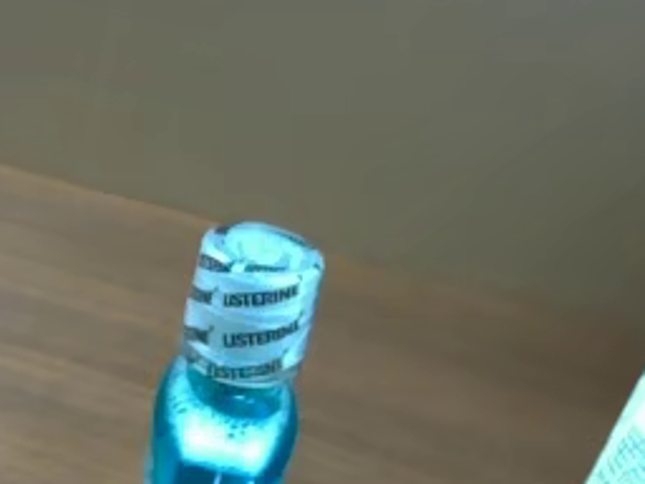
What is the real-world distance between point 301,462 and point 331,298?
0.18 meters

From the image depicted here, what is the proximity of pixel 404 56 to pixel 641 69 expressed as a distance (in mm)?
151

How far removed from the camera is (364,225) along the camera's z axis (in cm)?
62.0

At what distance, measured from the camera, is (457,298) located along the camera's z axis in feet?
2.01

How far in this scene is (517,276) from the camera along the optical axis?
626 mm

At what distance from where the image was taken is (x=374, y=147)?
0.59m

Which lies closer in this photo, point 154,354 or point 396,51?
point 154,354

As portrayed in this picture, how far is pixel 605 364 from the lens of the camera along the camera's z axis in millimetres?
576

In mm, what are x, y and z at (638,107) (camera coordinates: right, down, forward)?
(206, -89, 568)

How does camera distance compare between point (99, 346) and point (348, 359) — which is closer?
point (99, 346)

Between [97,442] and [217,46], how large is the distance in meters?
0.31

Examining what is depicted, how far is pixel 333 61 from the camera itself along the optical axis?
1.878 feet

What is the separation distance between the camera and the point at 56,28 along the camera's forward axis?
579 mm

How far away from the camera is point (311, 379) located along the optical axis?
0.47 m

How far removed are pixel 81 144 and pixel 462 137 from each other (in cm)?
28.3

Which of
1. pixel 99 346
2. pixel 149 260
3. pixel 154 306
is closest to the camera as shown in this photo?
pixel 99 346

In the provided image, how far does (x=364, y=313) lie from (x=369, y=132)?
0.13m

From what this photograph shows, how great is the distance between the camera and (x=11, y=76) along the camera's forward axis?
59.7 centimetres

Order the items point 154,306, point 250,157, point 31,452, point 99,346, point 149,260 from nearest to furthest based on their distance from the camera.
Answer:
point 31,452
point 99,346
point 154,306
point 149,260
point 250,157

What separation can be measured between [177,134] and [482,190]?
0.738 feet

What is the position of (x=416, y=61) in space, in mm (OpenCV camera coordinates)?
(62, -122, 568)

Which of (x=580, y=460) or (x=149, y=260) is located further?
(x=149, y=260)

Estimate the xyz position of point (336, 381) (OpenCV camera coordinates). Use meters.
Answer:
(0.007, 0.081, 0.476)
